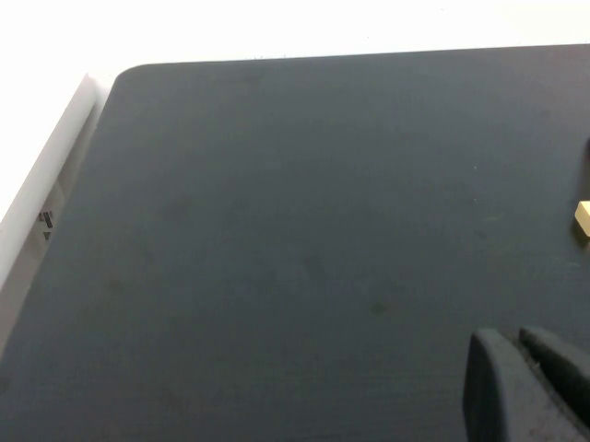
What is the true 3D distance from the surface at 331,271 to the surface at 533,48, in inches? Reply in plain English.
Answer:
Approximately 14.7 inches.
Where along the depth axis is the surface at 549,40, counting from the camera, in inches? Reply in plain English.
Answer:
Somewhere near 23.1 inches.
Pick the nearer of the surface at 533,48 and the surface at 485,359. Reply in plain English.
Answer:
Looks like the surface at 485,359.
Where along the depth axis is the surface at 105,40, counting from the camera, in inches? Reply in plain English.
Answer:
Around 22.7 inches.
Guess how far the surface at 331,271 is from the lens. In inches, please. Reply in plain English.
Answer:
About 13.2 inches from the camera.
What distance is the surface at 241,250 from the camera at, in inches? Reply in plain English.
Answer:
Around 13.9 inches.
Not the pixel distance, the real one: how far is the surface at 549,40 from the surface at 147,284, in inches? Reply in plain English.
Answer:
Around 19.4 inches.
